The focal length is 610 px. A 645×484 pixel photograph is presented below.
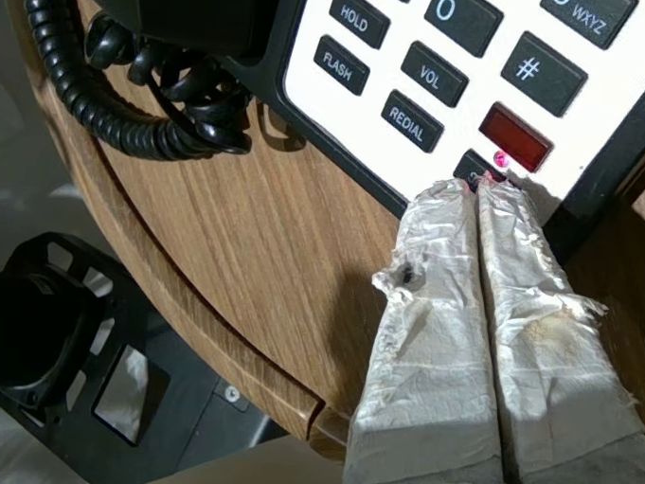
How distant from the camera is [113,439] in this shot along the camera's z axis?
0.51 meters

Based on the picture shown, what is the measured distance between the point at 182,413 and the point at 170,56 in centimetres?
36.2

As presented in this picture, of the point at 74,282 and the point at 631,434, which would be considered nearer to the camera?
the point at 631,434

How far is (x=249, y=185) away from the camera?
0.738 ft

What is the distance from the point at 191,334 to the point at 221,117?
10.9 cm

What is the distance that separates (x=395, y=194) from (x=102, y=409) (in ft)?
1.43

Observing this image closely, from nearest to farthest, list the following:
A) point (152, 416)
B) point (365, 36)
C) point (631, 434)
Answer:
point (631, 434)
point (365, 36)
point (152, 416)

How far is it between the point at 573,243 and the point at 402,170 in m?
0.04

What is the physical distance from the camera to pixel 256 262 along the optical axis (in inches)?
9.26

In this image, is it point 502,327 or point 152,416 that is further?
point 152,416

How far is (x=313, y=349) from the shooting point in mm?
229

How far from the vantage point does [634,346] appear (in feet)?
0.51

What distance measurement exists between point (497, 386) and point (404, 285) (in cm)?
2.1

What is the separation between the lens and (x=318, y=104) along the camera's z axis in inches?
6.24

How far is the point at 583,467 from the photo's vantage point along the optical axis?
2.83 inches

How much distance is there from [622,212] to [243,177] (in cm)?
13.2

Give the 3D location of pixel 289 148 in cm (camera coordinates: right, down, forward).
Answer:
(-1.1, -3.1, 20.9)

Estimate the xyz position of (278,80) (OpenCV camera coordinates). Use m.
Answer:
(-0.011, -0.043, 0.165)

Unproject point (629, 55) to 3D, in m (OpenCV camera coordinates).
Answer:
(0.054, -0.033, 0.101)

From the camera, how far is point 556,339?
85 millimetres

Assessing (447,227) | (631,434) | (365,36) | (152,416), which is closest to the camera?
(631,434)

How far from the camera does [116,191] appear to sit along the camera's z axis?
271mm
